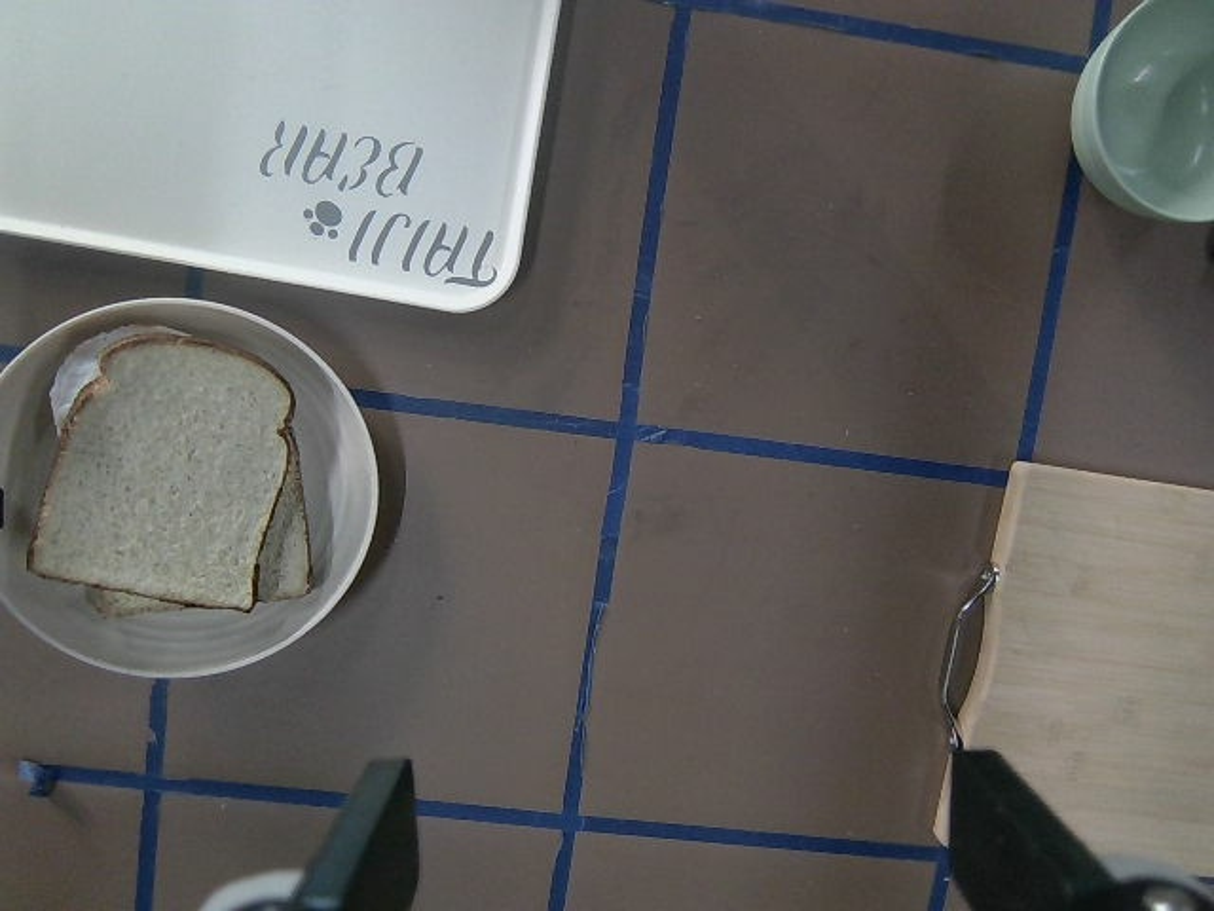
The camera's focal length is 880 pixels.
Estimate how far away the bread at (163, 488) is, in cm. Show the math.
True size ≈ 14.0 cm
Edge pixels: (137, 593), (201, 339)
Size in the image = sqrt((201 - 137)^2 + (593 - 339)^2) = 262 px
Depth = focal length * true size / size in the image = 880 * 14.0 / 262 = 47.0 cm
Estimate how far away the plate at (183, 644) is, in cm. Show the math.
True size ≈ 20.5 cm
Edge pixels: (188, 300), (188, 676)
Size in the image = 676 - 300 = 376 px
Depth = focal length * true size / size in the image = 880 * 20.5 / 376 = 48.0 cm
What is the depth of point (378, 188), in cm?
47.8
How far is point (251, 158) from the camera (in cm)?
47.1
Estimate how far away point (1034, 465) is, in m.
0.51
